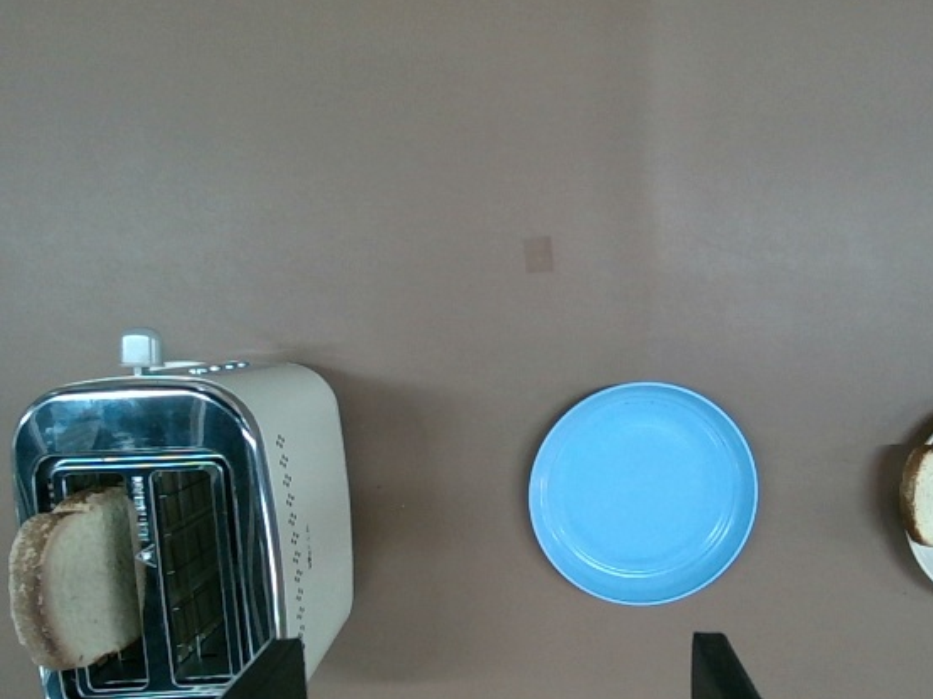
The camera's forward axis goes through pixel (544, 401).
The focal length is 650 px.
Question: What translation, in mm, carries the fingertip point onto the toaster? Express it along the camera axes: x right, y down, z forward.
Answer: (-180, -32, 225)

